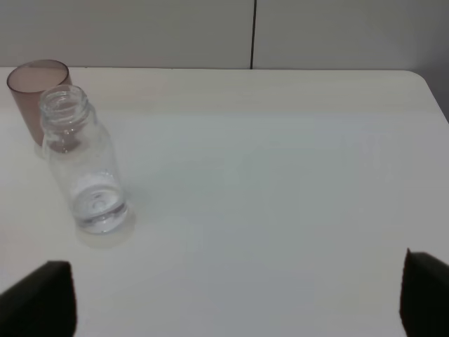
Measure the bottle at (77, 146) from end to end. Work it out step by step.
True span ≈ 15.6 cm
Edge pixels: (51, 88), (113, 227)
Span in pixels = √((113 − 51)² + (227 − 88)²) = 152 px
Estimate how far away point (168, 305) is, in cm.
39.7
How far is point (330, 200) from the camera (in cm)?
48.6
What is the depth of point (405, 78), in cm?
66.2
